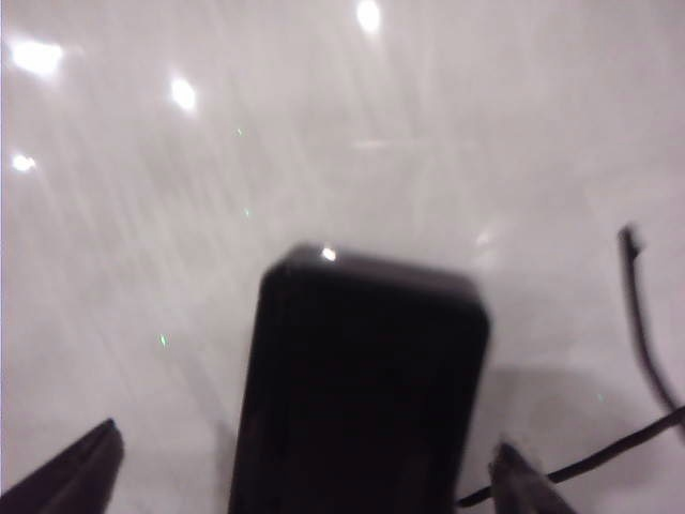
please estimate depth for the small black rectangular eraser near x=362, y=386 135 mm.
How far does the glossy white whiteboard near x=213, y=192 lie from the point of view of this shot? 135 mm.
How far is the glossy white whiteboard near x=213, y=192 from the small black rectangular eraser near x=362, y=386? 68 mm.
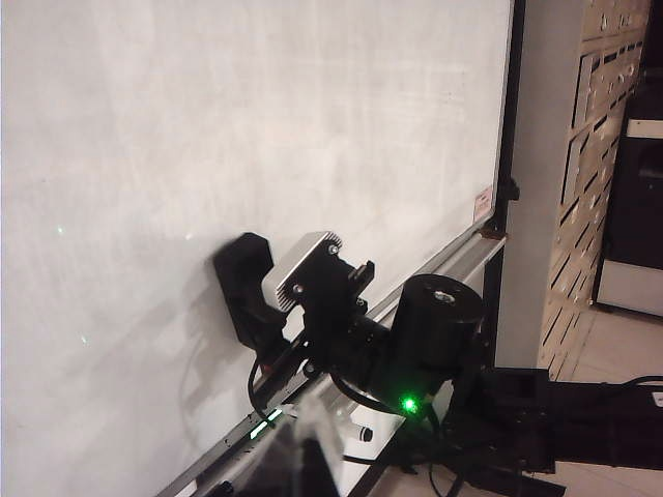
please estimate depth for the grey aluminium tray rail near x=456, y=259 874 mm.
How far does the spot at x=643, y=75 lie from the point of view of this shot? 1867 mm.
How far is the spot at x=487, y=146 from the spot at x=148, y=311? 741 mm.
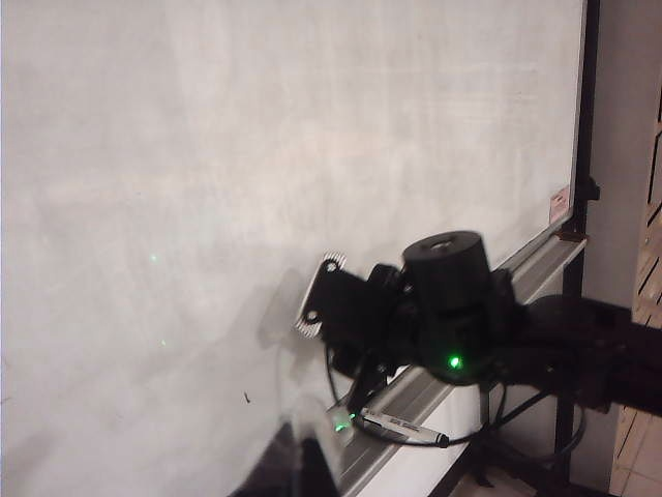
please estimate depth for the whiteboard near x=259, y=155 386 mm.
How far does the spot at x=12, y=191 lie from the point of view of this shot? 270 mm.
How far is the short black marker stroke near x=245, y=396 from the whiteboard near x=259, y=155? 218 mm.
